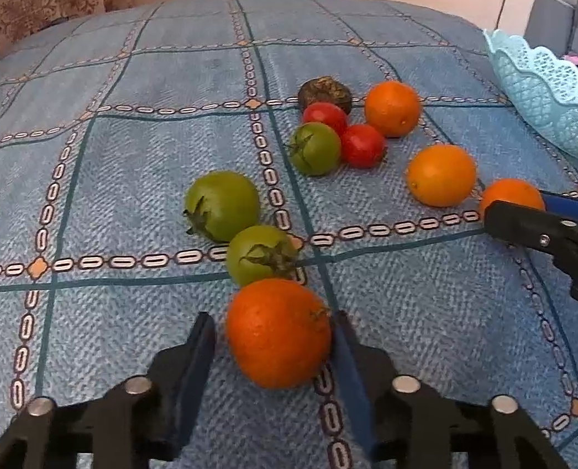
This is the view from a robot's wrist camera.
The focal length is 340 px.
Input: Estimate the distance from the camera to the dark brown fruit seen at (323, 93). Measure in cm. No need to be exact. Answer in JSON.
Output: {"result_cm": 22}
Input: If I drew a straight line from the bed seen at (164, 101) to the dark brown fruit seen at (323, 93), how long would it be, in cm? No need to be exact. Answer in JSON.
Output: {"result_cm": 12}
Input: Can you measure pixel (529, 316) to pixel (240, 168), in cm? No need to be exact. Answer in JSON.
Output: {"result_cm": 18}
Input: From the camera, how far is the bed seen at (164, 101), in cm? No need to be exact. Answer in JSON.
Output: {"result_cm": 23}
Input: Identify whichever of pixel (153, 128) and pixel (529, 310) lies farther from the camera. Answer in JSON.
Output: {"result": "pixel (153, 128)"}
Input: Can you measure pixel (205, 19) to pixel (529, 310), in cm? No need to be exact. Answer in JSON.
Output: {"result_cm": 44}
